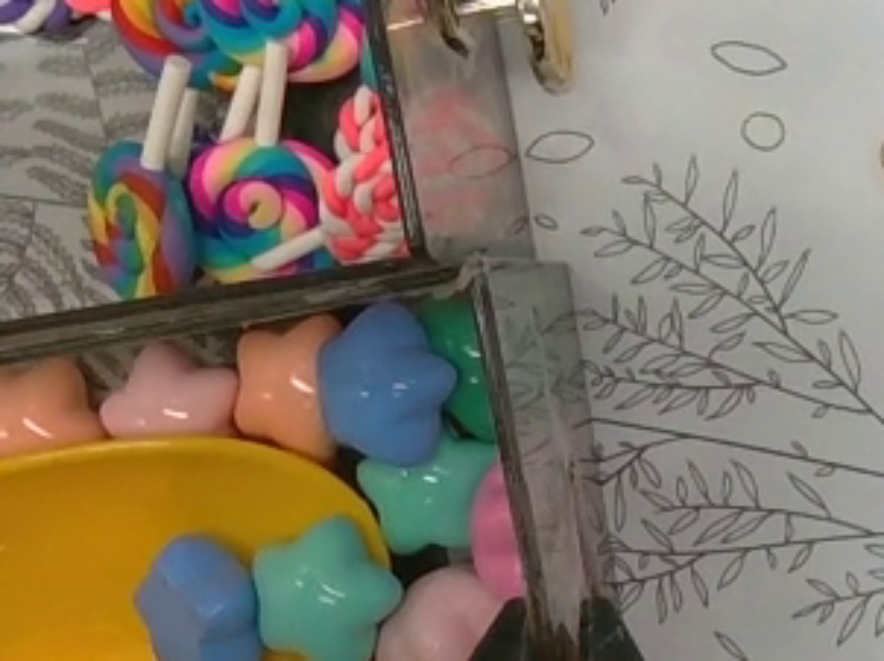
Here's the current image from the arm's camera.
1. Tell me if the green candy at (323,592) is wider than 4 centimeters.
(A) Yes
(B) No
(B) No
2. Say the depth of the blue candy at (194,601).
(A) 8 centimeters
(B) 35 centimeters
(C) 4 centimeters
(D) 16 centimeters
(D) 16 centimeters
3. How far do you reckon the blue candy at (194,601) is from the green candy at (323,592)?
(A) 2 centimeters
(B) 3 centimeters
(A) 2 centimeters
